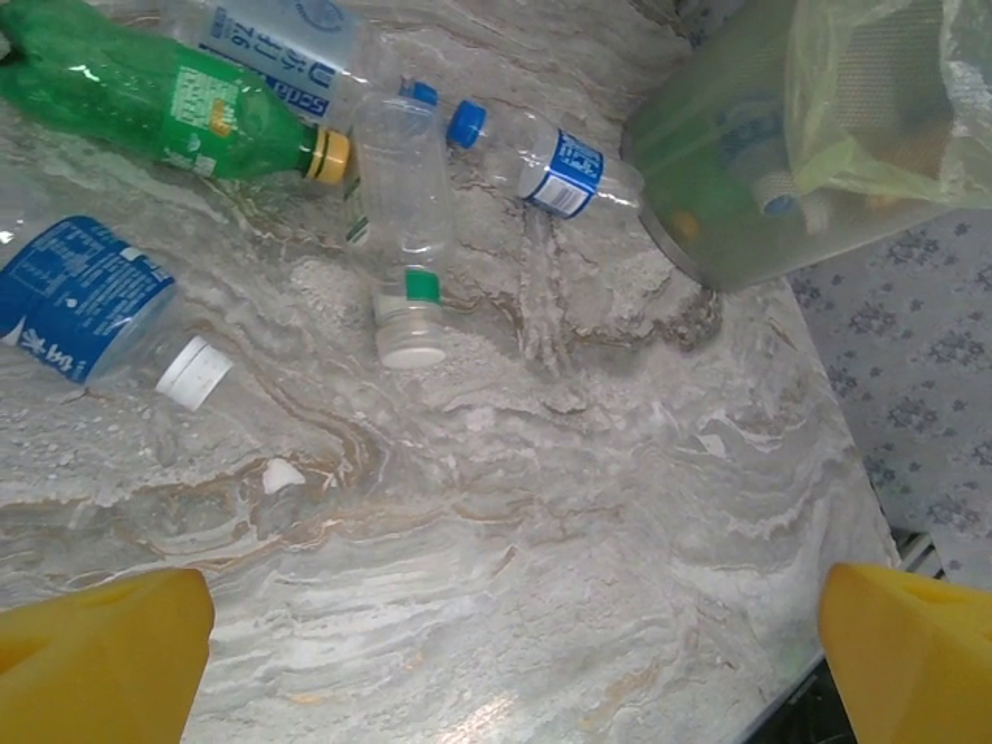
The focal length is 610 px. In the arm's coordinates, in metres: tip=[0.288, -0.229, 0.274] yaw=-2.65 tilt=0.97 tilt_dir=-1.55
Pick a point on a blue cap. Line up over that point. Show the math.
Blue cap: pixel (467, 124)
Where the gripper would land: (225, 608)
Gap right in the picture ≈ 0.103 m
Gap up in the picture ≈ 0.319 m
Picture right, in the arm's axes = (cos(yaw), sin(yaw)) = (cos(-2.65), sin(-2.65)) = (-0.882, -0.472)
Picture up, in the arm's axes = (-sin(yaw), cos(yaw)) = (0.472, -0.882)
Move = gap right × picture right + gap up × picture up = 0.103 × (-0.882, -0.472) + 0.319 × (0.472, -0.882) = (0.060, -0.330) m
Goal = tip + move = (0.288, -0.229) + (0.060, -0.330) = (0.348, -0.559) m
Length of the move = √(0.060² + (-0.330)²) = 0.335 m
Lined up to begin with (within 0.02 m)? 0.335 ≥ 0.02, so no
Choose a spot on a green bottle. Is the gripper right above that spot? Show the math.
Green bottle: pixel (98, 78)
Where the gripper would land: (225, 608)
Gap right in the picture ≈ -0.102 m
Gap up in the picture ≈ 0.231 m
Picture right, in the arm's axes = (cos(yaw), sin(yaw)) = (cos(-2.65), sin(-2.65)) = (-0.882, -0.472)
Picture up, in the arm's axes = (-sin(yaw), cos(yaw)) = (0.472, -0.882)
Move = gap right × picture right + gap up × picture up = -0.102 × (-0.882, -0.472) + 0.231 × (0.472, -0.882) = (0.199, -0.156) m
Goal = tip + move = (0.288, -0.229) + (0.199, -0.156) = (0.487, -0.385) m
Length of the move = √(0.199² + (-0.156)²) = 0.253 m
Lined up (within 0.02 m)? 0.253 ≥ 0.02, so no
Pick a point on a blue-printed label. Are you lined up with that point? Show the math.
Blue-printed label: pixel (78, 282)
Where the gripper would land: (225, 608)
Gap right in the picture ≈ -0.086 m
Gap up in the picture ≈ 0.122 m
Picture right, in the arm's axes = (cos(yaw), sin(yaw)) = (cos(-2.65), sin(-2.65)) = (-0.882, -0.472)
Picture up, in the arm's axes = (-sin(yaw), cos(yaw)) = (0.472, -0.882)
Move = gap right × picture right + gap up × picture up = -0.086 × (-0.882, -0.472) + 0.122 × (0.472, -0.882) = (0.133, -0.067) m
Goal = tip + move = (0.288, -0.229) + (0.133, -0.067) = (0.421, -0.296) m
Length of the move = √(0.133² + (-0.067)²) = 0.149 m
Lined up (within 0.02 m)? 0.149 ≥ 0.02, so no
